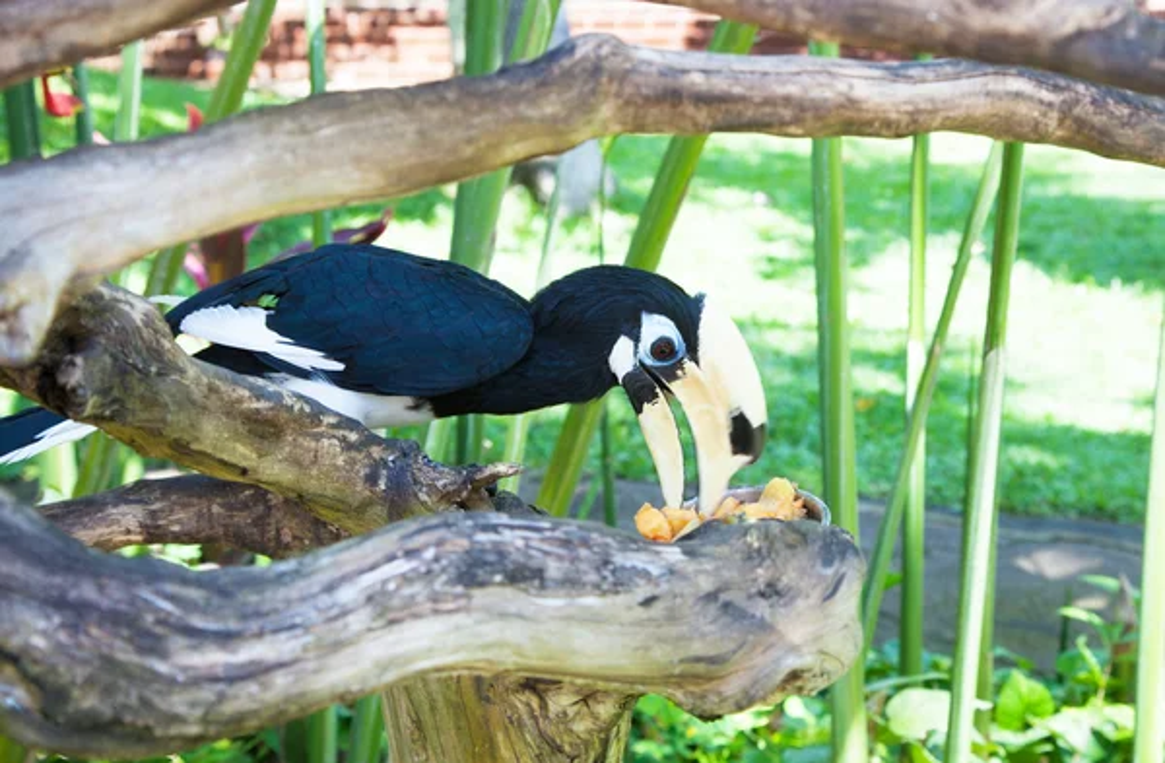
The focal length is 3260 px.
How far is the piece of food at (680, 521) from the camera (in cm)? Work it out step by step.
Edge pixels: (666, 520), (702, 520)
Actual size ~ 2.0 cm
Apparent size = 702 - 666 = 36 px
Depth = focal length * actual size / apparent size = 3260 * 2.0 / 36 = 181.1 cm
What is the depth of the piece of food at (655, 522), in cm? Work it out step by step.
Edge pixels: (648, 502), (648, 540)
Actual size ~ 2.1 cm
Apparent size = 540 - 502 = 38 px
Depth = focal length * actual size / apparent size = 3260 * 2.1 / 38 = 180.2 cm
